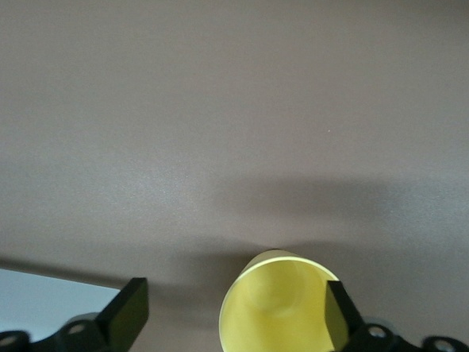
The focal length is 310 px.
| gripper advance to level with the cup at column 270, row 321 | 6.9 centimetres |
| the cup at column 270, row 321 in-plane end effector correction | right 2.1 centimetres, down 5.3 centimetres |
